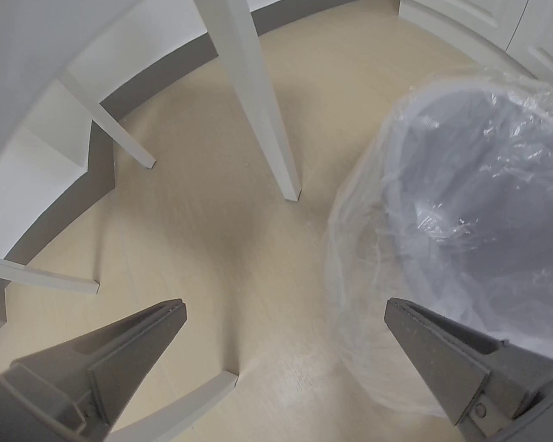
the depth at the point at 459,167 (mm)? Around 200 mm.
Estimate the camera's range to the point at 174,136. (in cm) Maybe 51.1 cm.
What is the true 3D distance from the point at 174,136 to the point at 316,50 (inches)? Roughly 18.3 in in a straight line.
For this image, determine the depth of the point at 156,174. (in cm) Somewhere near 48.2 cm.
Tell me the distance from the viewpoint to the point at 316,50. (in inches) It's about 20.2 in away.
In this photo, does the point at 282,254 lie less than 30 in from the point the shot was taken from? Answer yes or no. yes
